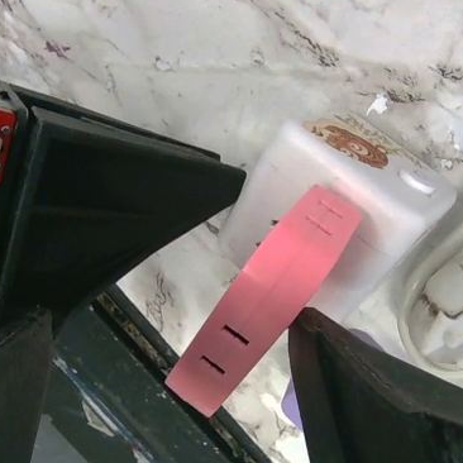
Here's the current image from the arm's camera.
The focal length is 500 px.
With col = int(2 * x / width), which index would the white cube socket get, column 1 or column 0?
column 1

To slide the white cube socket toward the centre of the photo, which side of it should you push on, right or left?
right

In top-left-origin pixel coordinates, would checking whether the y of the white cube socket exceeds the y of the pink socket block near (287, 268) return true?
no

